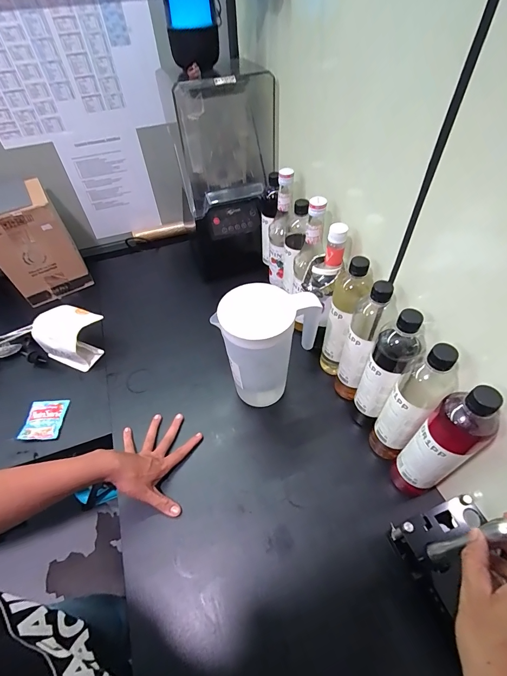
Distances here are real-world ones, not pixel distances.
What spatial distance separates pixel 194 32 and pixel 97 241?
644 millimetres

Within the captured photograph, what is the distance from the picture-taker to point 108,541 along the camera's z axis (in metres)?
1.336

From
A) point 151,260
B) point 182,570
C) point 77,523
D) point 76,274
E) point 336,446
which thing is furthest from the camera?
point 77,523

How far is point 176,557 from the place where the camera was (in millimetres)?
514

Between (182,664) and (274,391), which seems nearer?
(182,664)

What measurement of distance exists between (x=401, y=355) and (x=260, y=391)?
275mm

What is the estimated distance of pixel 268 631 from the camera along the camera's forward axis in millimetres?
451

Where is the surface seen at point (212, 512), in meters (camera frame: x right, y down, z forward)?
(-0.070, 0.297, 0.553)

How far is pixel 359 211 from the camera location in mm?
589

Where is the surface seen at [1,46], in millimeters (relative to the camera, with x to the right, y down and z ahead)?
(-519, -601, 669)

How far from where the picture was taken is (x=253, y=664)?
1.414ft

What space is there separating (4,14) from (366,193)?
0.796 metres

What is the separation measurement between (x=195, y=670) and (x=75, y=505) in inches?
48.35

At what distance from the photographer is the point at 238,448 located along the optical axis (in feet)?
2.014

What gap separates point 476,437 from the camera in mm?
380

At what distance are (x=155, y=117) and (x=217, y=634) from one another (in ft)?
3.710

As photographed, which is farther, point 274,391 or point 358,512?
point 274,391

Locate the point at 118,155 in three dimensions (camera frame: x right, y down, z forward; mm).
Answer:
(-387, -526, 933)

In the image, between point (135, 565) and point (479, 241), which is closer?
point (135, 565)

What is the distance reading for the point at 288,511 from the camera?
0.543 metres

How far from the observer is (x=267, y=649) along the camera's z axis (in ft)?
1.443

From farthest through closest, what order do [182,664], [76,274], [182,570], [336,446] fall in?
[76,274] > [336,446] > [182,570] > [182,664]

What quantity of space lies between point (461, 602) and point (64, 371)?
31.40 inches
